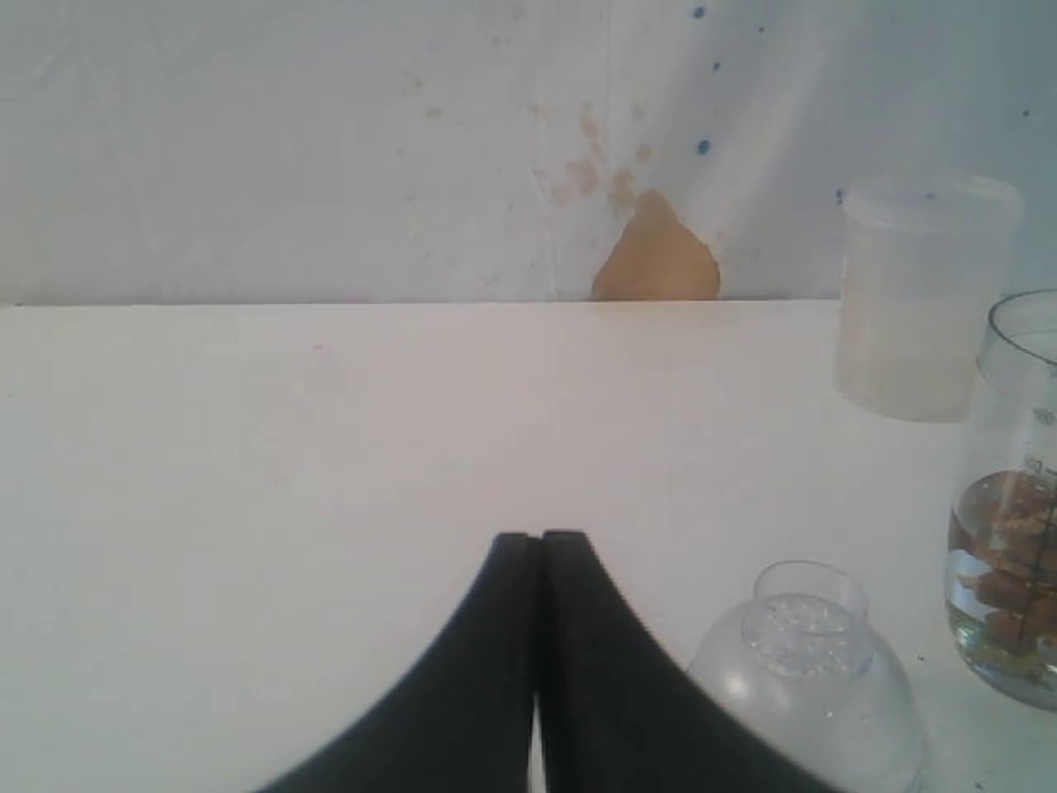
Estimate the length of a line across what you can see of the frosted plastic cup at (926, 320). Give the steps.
Real span ≈ 15.3 cm
Edges: (921, 420), (935, 176)
Span in the image = √((935 - 921)² + (420 - 176)²) = 244 px
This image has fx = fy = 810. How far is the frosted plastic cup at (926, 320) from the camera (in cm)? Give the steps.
Distance = focal length × real span / span in the image = 810 × 15.3 / 244 = 50.8 cm
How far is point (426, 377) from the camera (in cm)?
59.9
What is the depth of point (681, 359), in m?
0.610
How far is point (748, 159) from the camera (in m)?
0.645
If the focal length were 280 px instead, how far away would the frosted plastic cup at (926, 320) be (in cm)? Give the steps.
Distance = focal length × real span / span in the image = 280 × 15.3 / 244 = 17.6 cm
